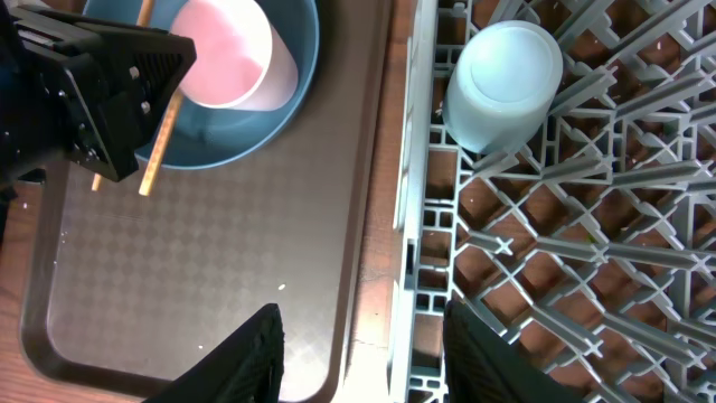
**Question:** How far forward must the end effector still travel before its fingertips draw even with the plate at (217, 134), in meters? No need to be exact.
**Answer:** Still 0.25 meters.

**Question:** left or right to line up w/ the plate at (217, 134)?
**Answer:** I'd say left.

